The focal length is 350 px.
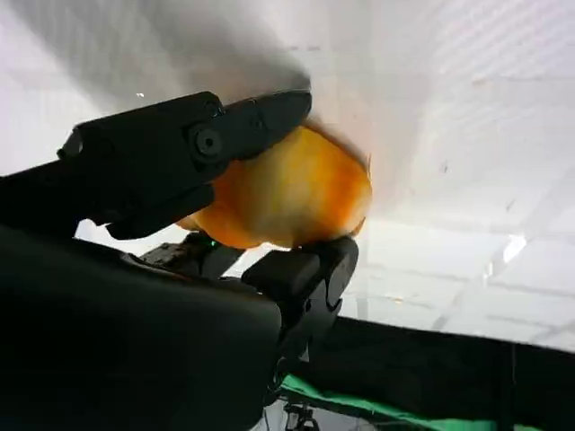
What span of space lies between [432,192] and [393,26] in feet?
0.281

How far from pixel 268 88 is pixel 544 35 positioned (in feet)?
0.284

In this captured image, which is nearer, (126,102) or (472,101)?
(472,101)

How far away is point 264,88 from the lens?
13.5 centimetres

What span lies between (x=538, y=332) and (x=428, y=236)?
0.729 feet

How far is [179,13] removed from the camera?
11.6cm

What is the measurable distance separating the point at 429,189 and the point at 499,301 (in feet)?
0.557

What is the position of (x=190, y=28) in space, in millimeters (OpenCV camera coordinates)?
(-34, -65, 120)

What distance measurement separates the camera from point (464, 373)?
61.6 centimetres

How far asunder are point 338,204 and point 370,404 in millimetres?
624

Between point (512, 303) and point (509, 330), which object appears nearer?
point (512, 303)

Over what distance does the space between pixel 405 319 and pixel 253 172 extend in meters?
0.318

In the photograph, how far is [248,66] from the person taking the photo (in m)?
0.128

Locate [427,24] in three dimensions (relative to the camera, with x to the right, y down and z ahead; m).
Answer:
(0.039, -0.055, 0.099)

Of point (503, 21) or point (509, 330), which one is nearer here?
point (503, 21)

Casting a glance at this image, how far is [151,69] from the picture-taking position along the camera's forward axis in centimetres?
14.1

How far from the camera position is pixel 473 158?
13.9 centimetres

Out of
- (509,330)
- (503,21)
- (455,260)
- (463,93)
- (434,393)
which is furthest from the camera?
(434,393)

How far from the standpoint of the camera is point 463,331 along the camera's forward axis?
1.254 ft

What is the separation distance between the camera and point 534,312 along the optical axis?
0.285m

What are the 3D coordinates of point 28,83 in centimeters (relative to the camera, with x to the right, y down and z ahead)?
(-12.4, -6.5, 16.6)

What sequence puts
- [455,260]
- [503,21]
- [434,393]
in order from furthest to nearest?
1. [434,393]
2. [455,260]
3. [503,21]

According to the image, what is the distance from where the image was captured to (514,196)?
0.153m
